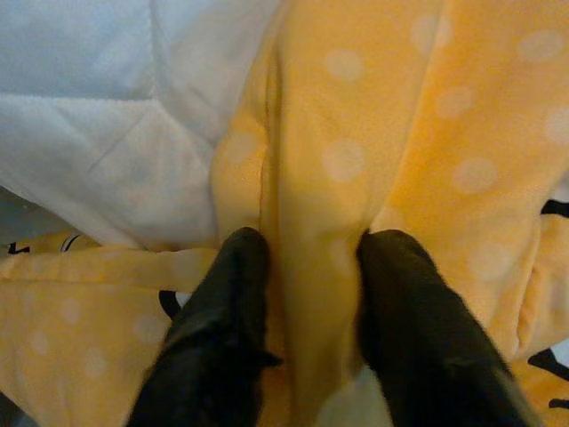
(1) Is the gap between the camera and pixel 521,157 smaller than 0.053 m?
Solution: No
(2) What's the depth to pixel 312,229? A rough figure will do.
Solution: From the viewpoint of this photo, pixel 312,229 is 0.09 m away.
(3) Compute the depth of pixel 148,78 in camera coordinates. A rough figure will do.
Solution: The range from the camera to pixel 148,78 is 0.12 m.
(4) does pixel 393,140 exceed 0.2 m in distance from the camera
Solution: No
